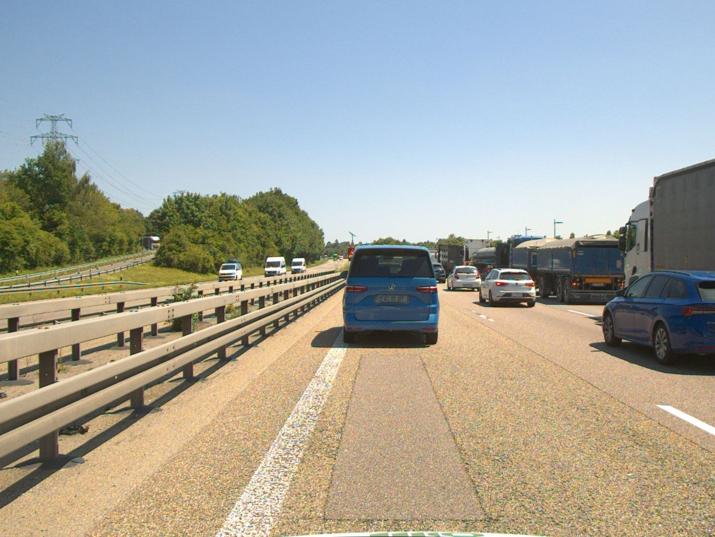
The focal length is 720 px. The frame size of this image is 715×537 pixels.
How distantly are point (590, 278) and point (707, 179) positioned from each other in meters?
13.7

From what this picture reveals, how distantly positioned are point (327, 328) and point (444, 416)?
10.2 meters

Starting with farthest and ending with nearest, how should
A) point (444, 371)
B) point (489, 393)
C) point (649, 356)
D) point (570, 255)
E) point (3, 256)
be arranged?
point (3, 256) → point (570, 255) → point (649, 356) → point (444, 371) → point (489, 393)

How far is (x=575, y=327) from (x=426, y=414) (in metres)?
11.5

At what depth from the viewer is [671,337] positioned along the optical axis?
11.2 meters

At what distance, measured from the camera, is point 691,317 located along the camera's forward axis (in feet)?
34.7

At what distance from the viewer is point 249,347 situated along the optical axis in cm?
1332

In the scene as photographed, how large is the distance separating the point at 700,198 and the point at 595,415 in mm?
11866

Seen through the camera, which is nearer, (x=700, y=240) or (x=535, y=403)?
(x=535, y=403)

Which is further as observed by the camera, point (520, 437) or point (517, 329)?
point (517, 329)

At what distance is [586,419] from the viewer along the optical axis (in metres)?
7.24

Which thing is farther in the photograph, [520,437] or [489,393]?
[489,393]

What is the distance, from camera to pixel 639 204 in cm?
2185

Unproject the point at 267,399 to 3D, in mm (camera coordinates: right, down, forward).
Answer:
(-1012, 1405, 8178)

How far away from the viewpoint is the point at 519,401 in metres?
8.14

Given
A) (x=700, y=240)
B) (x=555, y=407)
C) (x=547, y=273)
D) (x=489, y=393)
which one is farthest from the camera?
(x=547, y=273)

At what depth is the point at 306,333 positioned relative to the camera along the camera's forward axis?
641 inches

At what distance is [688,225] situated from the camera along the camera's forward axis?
59.0ft

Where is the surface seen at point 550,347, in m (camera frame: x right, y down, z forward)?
(3.70, 1.43, 13.66)

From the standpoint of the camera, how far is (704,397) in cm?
845

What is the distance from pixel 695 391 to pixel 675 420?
6.32ft

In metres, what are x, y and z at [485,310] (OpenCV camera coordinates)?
(4.44, 1.38, 24.87)

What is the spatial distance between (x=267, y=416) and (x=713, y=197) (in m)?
13.5
